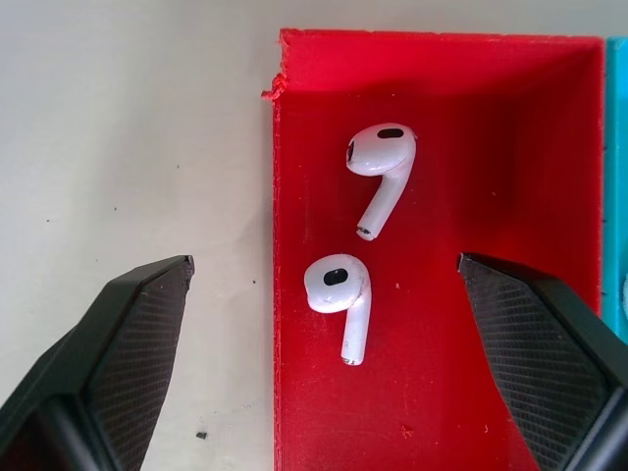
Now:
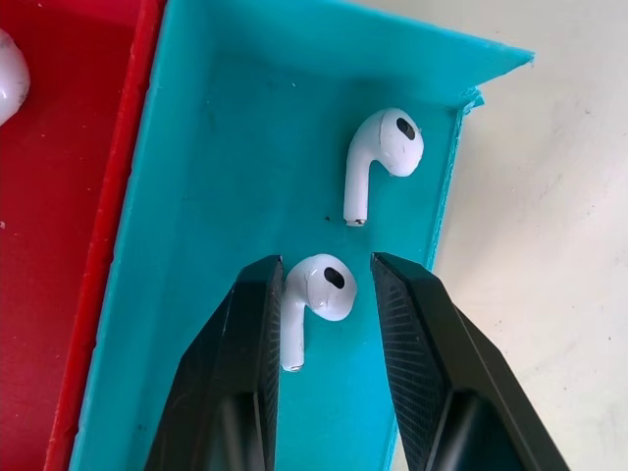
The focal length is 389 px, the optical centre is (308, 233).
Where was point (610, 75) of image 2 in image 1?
out of view
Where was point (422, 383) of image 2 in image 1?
on the gripper
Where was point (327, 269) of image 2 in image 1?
moved
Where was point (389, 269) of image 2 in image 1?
on the gripper
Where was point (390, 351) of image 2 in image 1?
on the gripper
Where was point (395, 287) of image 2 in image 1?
on the gripper
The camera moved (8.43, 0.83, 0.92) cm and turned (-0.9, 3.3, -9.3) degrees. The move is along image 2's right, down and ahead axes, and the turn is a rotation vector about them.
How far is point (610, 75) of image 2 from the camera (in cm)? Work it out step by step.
In image 1: out of view, so can't triangulate
Depth by eye ≈ 12.3 cm
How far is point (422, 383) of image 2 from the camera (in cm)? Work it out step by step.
In image 1: it moves with the camera, so can't triangulate
Depth by eye ≈ 6.6 cm
